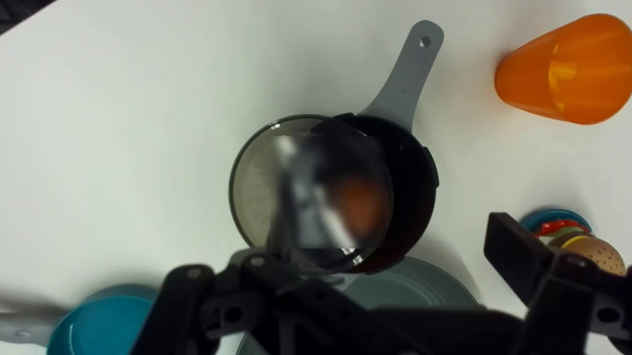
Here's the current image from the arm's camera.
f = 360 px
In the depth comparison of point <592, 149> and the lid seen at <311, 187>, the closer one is the lid seen at <311, 187>.
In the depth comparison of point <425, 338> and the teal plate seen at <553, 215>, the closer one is point <425, 338>.
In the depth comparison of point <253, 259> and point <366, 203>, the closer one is point <253, 259>.
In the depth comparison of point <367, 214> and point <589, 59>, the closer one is point <367, 214>.
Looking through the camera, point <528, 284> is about 13 cm away.
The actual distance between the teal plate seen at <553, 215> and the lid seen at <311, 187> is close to 27 cm.
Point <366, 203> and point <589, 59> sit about 22 cm from each other.
